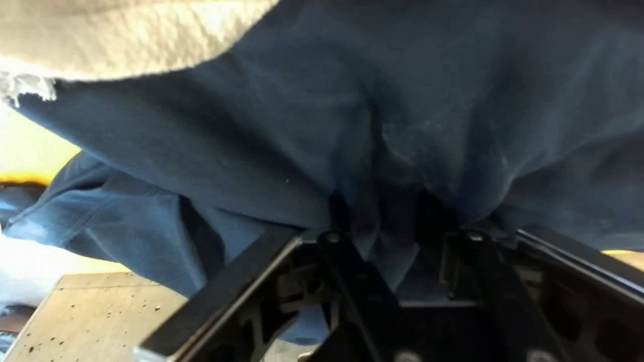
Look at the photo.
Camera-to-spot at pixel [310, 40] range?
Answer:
11.8cm.
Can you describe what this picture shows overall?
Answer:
A close-up view shows dark blue fabric bunched up and filling most of the frame, with a black mechanical gripper at the bottom. A pale beige fabric with a frayed edge is at the upper left. Parts of a light tan surface with dark specks and a yellow area show around the edges.
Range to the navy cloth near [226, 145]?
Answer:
14.2cm.
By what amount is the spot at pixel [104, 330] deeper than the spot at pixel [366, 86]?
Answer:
9.5cm.
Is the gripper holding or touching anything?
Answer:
Yes, its fingers are gripping a bunched part of the dark blue fabric.
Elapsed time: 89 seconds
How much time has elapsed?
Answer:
89 seconds have elapsed.
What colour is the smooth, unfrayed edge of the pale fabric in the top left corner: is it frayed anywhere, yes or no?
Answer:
Yes
